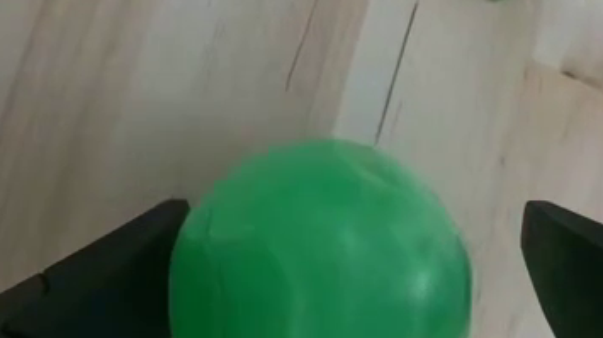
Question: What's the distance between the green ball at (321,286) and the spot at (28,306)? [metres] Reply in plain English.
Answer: distance from the green ball at (321,286) to the spot at (28,306) is roughly 0.037 m

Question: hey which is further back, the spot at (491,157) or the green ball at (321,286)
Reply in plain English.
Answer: Between the green ball at (321,286) and the spot at (491,157), the one that lies farther from the camera is the spot at (491,157).

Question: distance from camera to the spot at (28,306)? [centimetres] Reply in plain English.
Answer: Looking through the camera, the spot at (28,306) is about 6.8 cm away.

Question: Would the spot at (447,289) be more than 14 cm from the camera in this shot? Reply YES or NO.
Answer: NO

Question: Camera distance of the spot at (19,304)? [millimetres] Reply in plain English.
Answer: In camera coordinates, the spot at (19,304) has a depth of 69 mm.

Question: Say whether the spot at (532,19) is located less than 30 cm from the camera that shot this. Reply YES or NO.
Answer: YES

